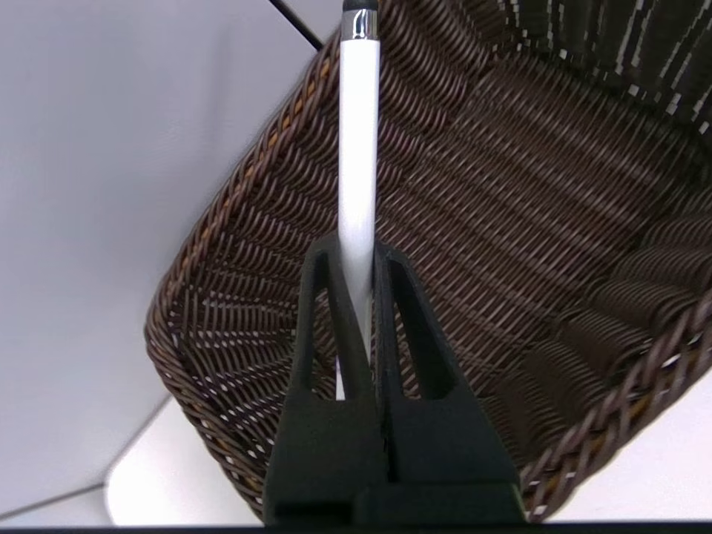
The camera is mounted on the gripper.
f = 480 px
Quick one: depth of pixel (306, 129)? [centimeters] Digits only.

24.2

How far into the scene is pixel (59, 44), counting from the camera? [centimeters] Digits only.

15.7

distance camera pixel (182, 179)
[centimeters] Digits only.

23.2

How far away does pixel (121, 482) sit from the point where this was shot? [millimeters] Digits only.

411

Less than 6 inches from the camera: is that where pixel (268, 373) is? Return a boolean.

False

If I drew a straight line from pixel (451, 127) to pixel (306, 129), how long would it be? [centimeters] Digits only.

10.8

